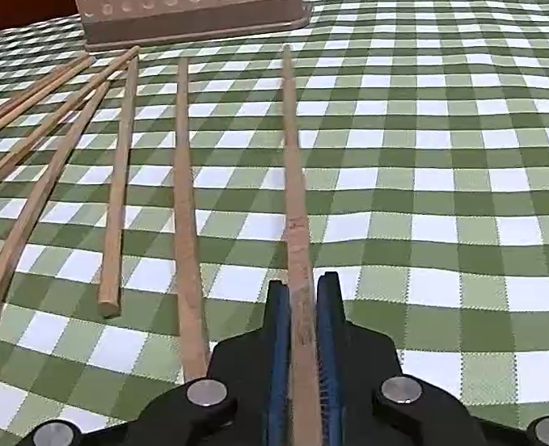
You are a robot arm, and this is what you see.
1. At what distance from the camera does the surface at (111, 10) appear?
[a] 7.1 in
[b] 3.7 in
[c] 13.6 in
[c]
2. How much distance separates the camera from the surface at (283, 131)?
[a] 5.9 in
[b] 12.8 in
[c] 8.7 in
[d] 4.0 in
[c]
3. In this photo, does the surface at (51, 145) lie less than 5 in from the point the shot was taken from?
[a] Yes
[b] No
[b]
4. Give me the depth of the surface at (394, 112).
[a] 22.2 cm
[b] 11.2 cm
[a]
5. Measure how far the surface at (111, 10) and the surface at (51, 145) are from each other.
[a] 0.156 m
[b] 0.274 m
[a]
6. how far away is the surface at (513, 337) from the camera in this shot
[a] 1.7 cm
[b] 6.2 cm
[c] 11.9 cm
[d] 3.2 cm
[c]
